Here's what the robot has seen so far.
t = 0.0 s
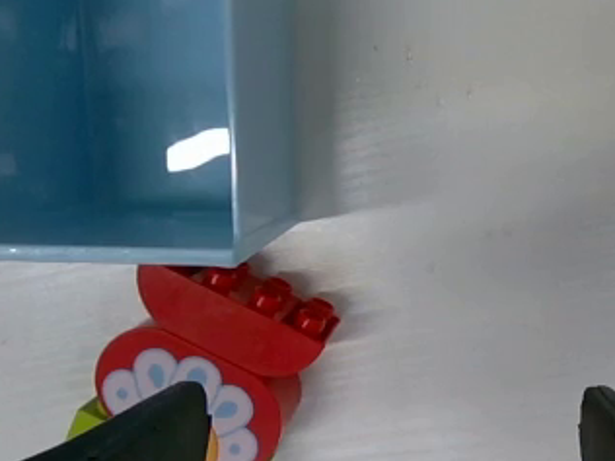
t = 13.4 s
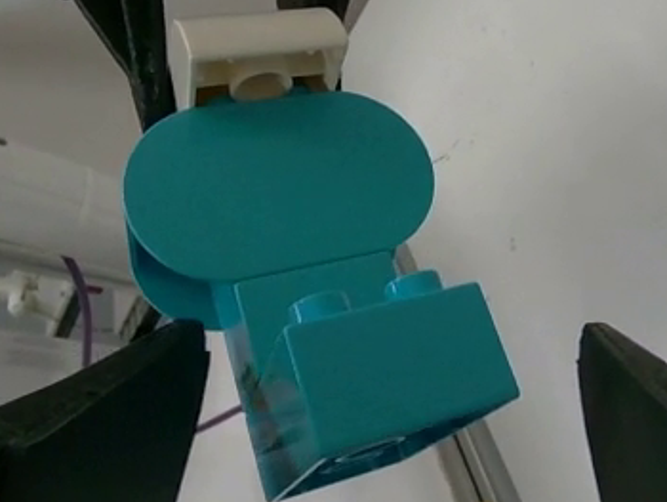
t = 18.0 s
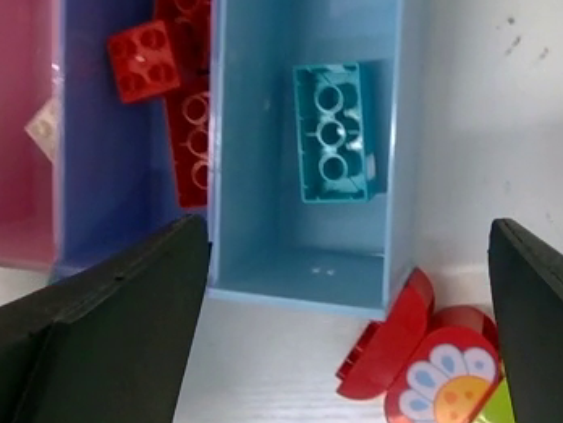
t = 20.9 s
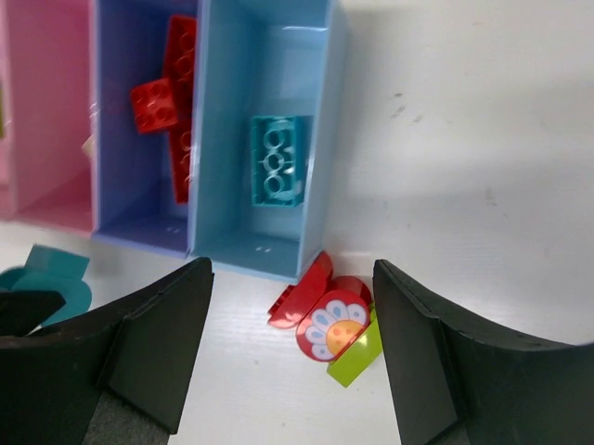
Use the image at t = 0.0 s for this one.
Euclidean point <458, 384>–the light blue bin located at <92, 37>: 16.8 cm.
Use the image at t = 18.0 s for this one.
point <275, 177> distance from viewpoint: 31.4 cm.
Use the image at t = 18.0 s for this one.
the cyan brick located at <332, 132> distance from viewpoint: 29.2 cm.
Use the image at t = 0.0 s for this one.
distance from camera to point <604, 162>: 24.2 cm.
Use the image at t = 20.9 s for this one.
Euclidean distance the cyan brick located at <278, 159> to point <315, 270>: 8.3 cm.
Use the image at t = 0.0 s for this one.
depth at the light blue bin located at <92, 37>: 26.8 cm.
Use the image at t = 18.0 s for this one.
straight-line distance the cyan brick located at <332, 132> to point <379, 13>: 6.2 cm.
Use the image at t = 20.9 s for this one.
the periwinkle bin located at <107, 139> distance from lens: 24.1 cm.
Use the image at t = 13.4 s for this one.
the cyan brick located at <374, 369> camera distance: 10.7 cm.
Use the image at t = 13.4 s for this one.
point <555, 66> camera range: 49.3 cm.
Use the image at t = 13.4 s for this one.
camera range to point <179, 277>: 15.6 cm.
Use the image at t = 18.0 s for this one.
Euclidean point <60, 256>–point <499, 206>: 19.9 cm.
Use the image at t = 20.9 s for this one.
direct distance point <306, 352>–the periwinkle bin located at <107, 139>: 20.4 cm.
